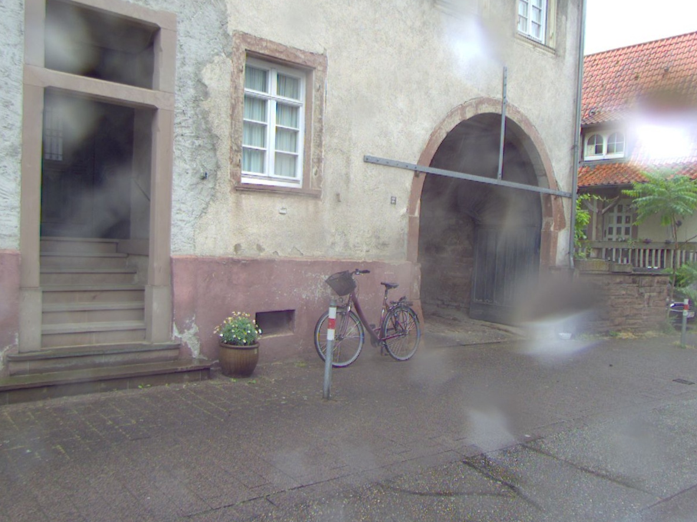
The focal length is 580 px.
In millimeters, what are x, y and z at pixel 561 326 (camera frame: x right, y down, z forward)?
(4049, 1201, 11488)

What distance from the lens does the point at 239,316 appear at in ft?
20.7

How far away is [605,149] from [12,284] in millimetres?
21036

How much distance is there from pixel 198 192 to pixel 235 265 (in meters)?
0.91

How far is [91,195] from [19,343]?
266 cm

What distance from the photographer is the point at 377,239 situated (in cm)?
818

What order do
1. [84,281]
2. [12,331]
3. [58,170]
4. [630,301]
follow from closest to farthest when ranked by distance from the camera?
1. [12,331]
2. [84,281]
3. [58,170]
4. [630,301]

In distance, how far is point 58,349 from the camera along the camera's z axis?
5435 millimetres

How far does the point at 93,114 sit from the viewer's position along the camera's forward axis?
7.23 m

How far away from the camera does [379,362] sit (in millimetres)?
7619

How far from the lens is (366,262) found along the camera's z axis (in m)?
7.87

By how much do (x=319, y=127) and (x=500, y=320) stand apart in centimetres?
616

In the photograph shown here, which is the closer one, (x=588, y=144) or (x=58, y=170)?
(x=58, y=170)

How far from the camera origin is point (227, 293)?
652 centimetres

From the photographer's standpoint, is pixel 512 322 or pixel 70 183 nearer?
pixel 70 183

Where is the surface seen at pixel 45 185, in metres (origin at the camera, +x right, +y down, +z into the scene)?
(-3.76, -0.90, 6.90)

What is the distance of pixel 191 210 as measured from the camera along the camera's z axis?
6237 millimetres

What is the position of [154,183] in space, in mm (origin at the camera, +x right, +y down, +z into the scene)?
(-2046, -791, 5971)

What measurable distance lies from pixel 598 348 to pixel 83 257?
8012mm

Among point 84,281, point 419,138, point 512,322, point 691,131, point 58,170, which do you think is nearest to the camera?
point 84,281

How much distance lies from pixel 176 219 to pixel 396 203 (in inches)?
134

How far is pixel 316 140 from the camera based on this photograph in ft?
24.0

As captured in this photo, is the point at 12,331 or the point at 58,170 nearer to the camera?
the point at 12,331
